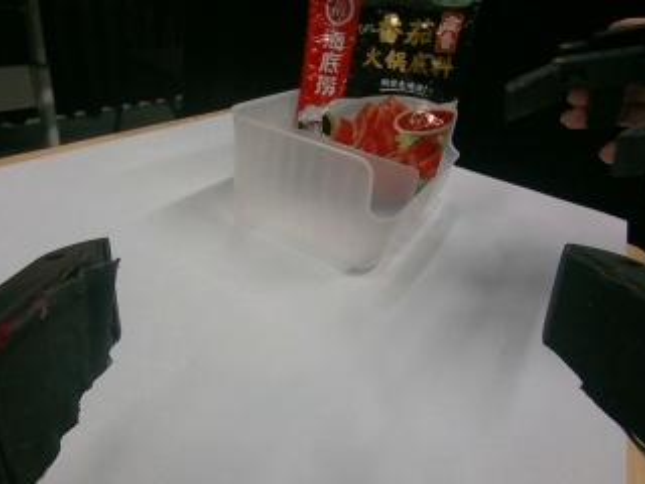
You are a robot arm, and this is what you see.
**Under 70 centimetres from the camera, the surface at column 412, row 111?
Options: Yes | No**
Yes

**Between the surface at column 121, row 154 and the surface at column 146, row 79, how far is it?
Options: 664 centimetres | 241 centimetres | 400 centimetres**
241 centimetres

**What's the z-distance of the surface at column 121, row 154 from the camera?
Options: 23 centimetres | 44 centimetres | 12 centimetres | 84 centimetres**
44 centimetres

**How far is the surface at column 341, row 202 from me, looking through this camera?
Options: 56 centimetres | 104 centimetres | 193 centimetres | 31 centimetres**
31 centimetres

